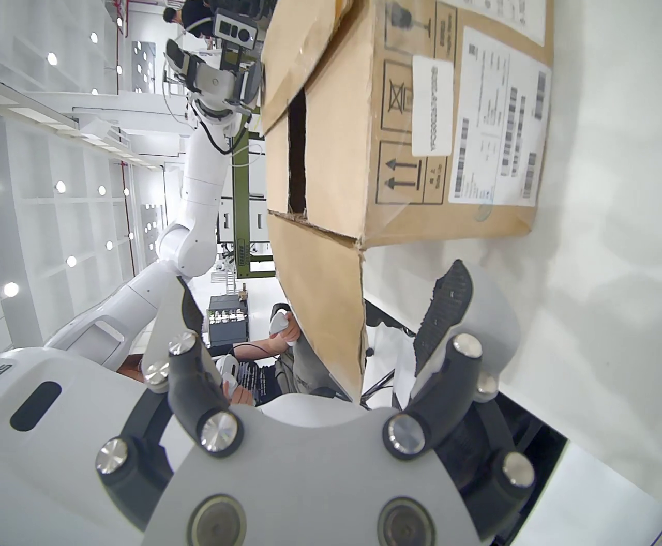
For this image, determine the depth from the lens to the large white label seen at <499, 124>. 149 mm.
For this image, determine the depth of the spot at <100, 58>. 4902 mm.
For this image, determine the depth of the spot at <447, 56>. 126 mm.
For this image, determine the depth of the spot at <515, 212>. 174 mm.
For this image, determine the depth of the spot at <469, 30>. 127 mm.
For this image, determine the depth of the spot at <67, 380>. 271 mm.
